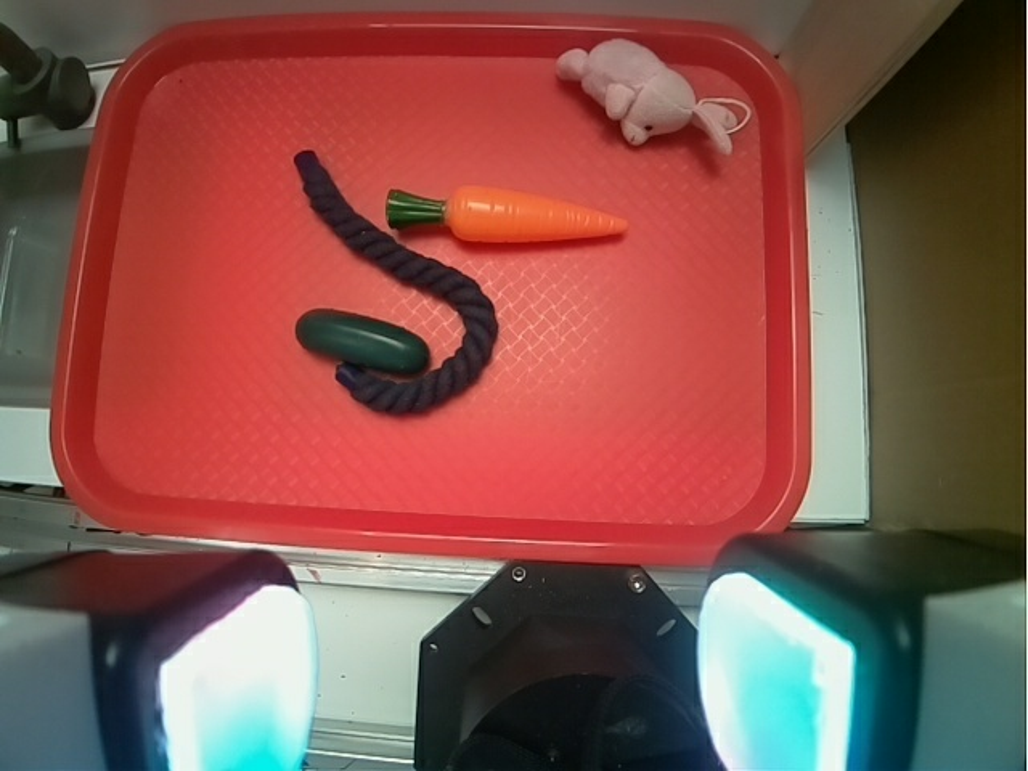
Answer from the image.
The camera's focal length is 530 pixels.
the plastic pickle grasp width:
0.025 m
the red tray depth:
0.282 m
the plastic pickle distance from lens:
0.275 m
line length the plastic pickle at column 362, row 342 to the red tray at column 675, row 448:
0.175 m
